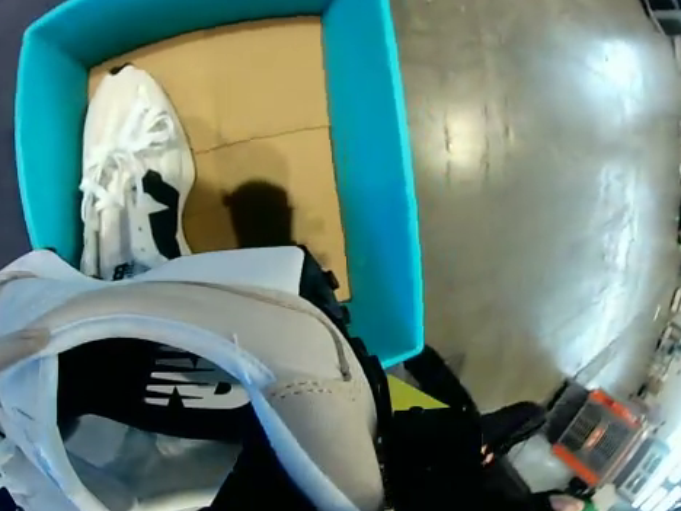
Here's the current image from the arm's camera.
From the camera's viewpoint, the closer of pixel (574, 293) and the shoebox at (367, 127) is the shoebox at (367, 127).
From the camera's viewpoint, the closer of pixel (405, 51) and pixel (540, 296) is pixel (405, 51).
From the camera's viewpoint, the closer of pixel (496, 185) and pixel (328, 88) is pixel (328, 88).
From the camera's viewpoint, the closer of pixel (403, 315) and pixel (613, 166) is pixel (403, 315).
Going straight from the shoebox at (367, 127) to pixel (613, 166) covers 2.81 m.
